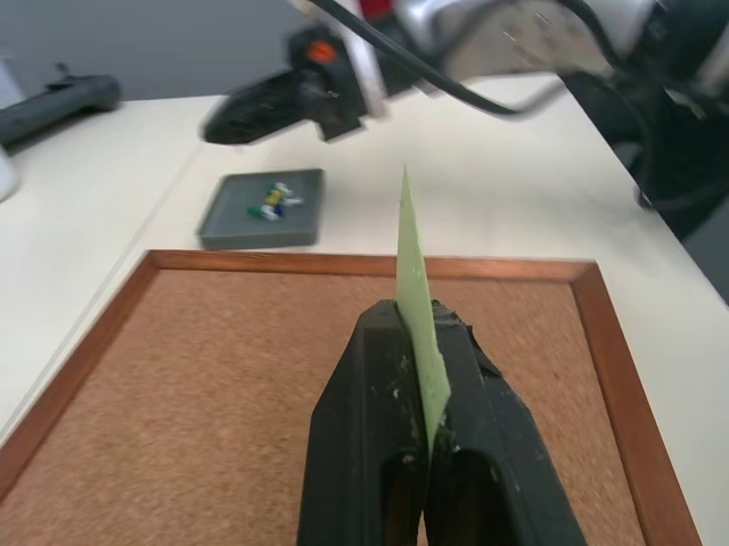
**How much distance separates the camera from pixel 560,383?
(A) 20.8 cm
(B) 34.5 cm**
(A) 20.8 cm

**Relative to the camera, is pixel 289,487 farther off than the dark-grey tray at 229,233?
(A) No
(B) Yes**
(A) No

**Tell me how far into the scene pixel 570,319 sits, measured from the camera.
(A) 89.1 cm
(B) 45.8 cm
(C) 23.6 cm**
(C) 23.6 cm

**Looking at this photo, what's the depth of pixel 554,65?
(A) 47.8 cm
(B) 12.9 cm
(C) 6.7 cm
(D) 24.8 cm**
(D) 24.8 cm

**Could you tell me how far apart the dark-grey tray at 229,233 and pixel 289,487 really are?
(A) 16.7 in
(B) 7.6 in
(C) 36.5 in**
(B) 7.6 in

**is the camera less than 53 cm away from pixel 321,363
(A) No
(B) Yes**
(B) Yes

